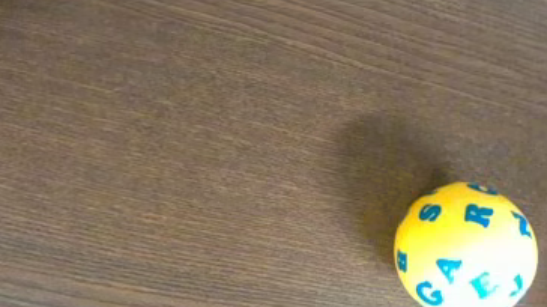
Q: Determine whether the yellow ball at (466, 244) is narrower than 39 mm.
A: no
